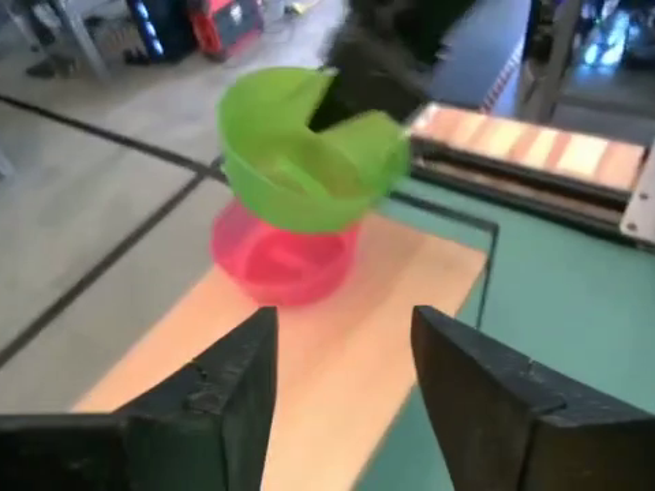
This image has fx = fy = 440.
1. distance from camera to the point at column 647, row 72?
roughly 125.9 cm
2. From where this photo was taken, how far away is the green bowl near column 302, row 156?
roughly 34.9 cm
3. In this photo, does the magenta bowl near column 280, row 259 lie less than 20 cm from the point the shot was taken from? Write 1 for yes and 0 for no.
0
